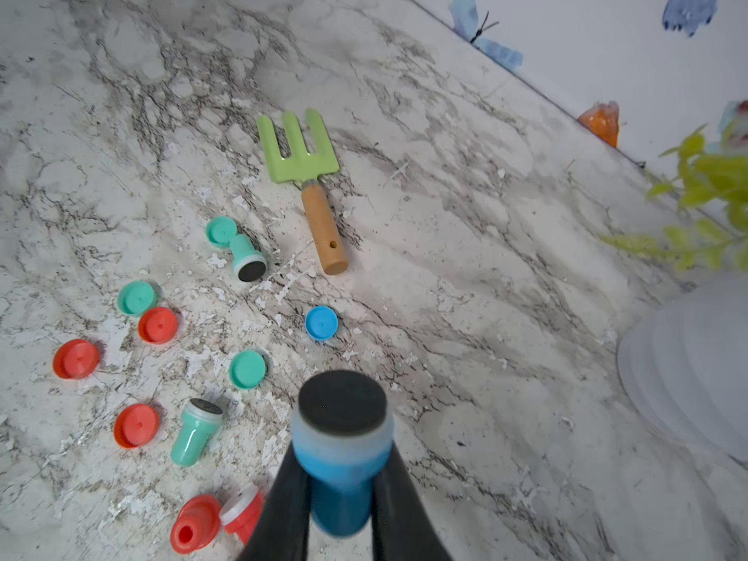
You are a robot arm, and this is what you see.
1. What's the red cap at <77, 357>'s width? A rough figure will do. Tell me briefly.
Approximately 31 millimetres.
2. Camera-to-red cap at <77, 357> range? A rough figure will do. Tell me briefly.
233 millimetres or so.
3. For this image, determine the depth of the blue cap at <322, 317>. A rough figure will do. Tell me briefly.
Its depth is about 262 millimetres.
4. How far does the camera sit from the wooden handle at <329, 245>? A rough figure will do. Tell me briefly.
Approximately 261 millimetres.
